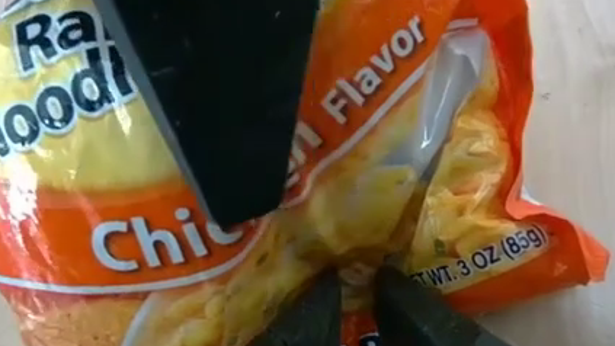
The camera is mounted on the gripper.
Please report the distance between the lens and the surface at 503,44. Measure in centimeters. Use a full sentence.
From where the picture was taken, the surface at 503,44 is about 10.1 centimeters away.

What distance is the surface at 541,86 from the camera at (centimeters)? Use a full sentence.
The surface at 541,86 has a depth from the camera of 11.6 centimeters.

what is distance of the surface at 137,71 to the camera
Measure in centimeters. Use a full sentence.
The surface at 137,71 has a depth from the camera of 6.3 centimeters.

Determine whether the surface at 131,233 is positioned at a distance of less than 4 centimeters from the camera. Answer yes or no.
No.

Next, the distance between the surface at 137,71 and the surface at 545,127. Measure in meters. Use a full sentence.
Taking depth into account, the surface at 137,71 and the surface at 545,127 are 0.094 meters apart.

